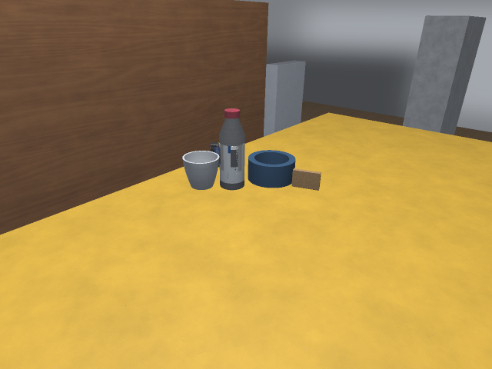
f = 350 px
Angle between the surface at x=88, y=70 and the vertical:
0°
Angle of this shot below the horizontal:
25°
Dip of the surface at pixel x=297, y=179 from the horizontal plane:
90°
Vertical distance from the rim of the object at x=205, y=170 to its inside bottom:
60 mm
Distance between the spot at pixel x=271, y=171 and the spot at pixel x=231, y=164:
87 mm
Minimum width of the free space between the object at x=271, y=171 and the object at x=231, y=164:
15 mm
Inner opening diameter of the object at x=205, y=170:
68 mm
